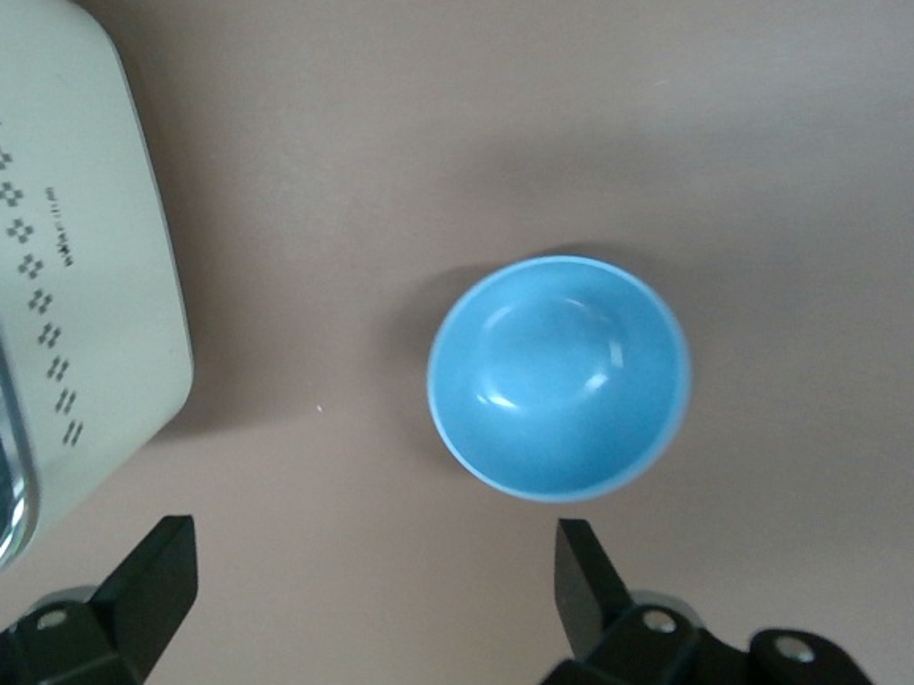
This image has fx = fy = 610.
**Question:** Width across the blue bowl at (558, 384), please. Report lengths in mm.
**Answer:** About 137 millimeters.

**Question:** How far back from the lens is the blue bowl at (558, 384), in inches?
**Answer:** About 14.1 inches.

